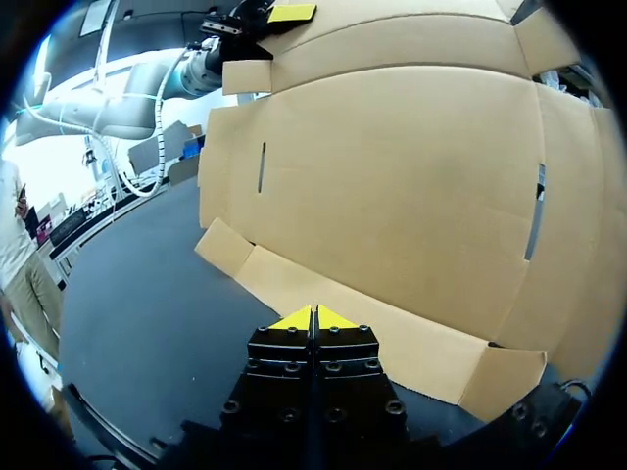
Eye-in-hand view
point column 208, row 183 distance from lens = 22.8 cm
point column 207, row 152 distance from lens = 22.1 cm
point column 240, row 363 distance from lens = 9.8 cm
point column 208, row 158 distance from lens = 22.2 cm
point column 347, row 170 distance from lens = 12.7 cm
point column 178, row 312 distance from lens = 13.0 cm
